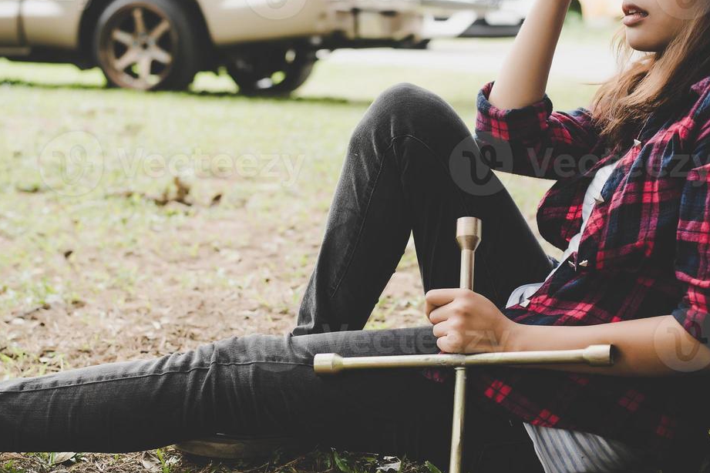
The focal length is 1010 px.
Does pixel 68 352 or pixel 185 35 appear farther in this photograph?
pixel 185 35

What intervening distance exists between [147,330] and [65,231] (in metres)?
1.17

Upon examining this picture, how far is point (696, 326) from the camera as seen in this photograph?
1638 mm

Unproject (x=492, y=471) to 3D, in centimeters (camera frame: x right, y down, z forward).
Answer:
(27, 46, 200)

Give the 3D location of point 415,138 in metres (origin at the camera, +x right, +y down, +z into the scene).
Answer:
(0.12, -0.20, 2.09)

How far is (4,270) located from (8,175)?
4.61 feet

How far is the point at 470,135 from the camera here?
214cm

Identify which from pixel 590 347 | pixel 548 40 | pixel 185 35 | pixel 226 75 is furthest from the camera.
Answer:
pixel 226 75

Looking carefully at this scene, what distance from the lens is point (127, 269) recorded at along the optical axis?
3.64 m

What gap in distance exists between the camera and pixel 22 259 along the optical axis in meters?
3.70

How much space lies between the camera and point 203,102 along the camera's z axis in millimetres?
7225

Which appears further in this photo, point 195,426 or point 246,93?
point 246,93

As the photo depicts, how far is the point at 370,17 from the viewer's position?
7.35m

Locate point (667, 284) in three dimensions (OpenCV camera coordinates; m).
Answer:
(0.55, 0.08, 1.79)

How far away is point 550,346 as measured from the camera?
1780mm

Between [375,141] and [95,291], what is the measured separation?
5.37ft

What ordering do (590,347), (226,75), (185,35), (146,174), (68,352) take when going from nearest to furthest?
1. (590,347)
2. (68,352)
3. (146,174)
4. (185,35)
5. (226,75)

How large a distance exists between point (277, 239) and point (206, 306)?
0.83 meters

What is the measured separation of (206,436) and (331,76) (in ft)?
27.4

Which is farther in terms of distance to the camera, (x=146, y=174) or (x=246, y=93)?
(x=246, y=93)

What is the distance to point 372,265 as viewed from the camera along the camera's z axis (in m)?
2.15

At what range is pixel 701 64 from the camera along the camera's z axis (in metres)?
1.78

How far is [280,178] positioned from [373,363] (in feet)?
10.7
